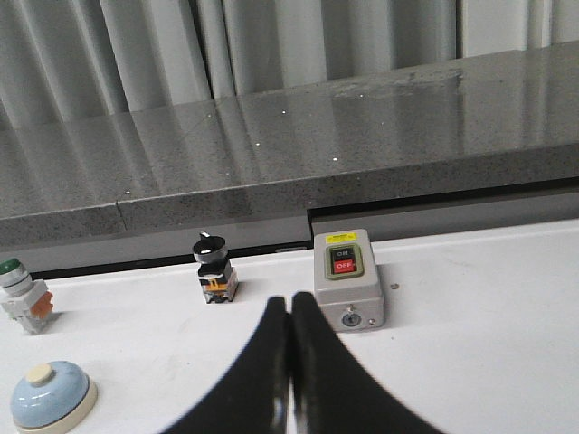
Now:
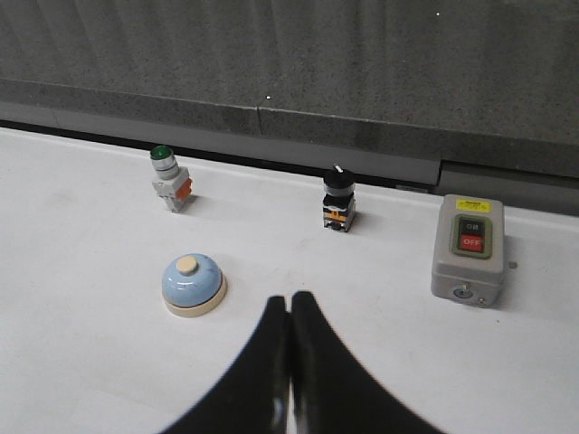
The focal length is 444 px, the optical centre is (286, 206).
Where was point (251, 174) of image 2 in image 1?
[124, 277]
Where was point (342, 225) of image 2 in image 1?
[225, 295]
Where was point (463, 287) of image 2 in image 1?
[349, 311]
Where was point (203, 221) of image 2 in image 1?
[68, 334]
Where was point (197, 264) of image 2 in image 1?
[53, 370]
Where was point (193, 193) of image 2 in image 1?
[55, 309]
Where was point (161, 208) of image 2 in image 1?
[18, 334]
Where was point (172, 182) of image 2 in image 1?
[24, 297]
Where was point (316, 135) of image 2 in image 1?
[182, 216]
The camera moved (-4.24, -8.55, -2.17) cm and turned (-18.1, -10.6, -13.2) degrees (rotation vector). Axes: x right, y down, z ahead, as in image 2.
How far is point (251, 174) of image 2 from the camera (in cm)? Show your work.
Same point in image 1: (124, 277)
Lens distortion: small
Corrected for the turn = (124, 277) rotated by (18.1, 10.6, 13.2) degrees = (215, 108)
Shift in y = 108 - 174 = -66 px
Pixels from centre = 108 - 206 = -98 px
Depth = (focal length × move down - pixels from centre × move ahead) / shift = (444 × (-8.55) - (-98) × (-2.17)) / (-66) = (-3796.2 - 212.66) / (-66) = -4008.86 / (-66) = 60.7 cm
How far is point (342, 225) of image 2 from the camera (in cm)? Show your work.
Same point in image 1: (225, 295)
Lens distortion: small
Corrected for the turn = (225, 295) rotated by (18.1, 10.6, 13.2) degrees = (305, 147)
Shift in y = 147 - 225 = -78 px
Pixels from centre = 147 - 206 = -59 px
Depth = (focal length × move down - pixels from centre × move ahead) / shift = (444 × (-8.55) - (-59) × (-2.17)) / (-78) = (-3796.2 - 128.03) / (-78) = -3924.23 / (-78) = 50.3 cm
